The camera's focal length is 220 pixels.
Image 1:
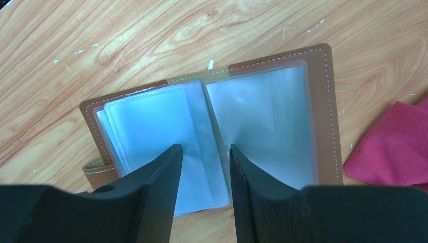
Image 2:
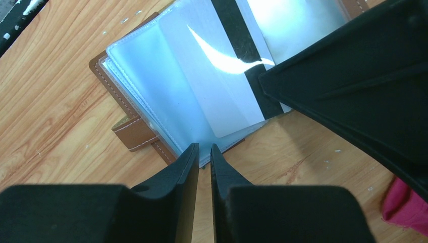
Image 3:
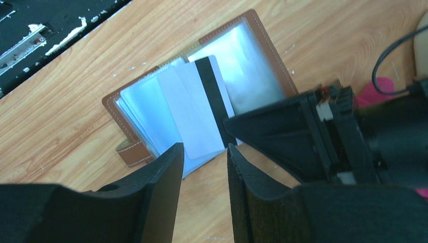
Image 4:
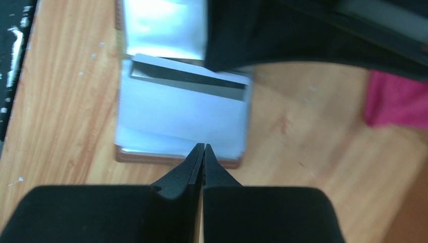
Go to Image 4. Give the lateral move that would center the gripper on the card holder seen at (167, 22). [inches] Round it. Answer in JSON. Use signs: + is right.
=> {"right_in": -1}
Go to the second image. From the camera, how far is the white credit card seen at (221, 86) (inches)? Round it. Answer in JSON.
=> {"estimate_in": 6}
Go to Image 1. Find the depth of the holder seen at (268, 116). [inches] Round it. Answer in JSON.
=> {"estimate_in": 6}
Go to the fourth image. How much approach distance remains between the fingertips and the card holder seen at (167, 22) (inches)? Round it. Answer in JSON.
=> {"estimate_in": 3}
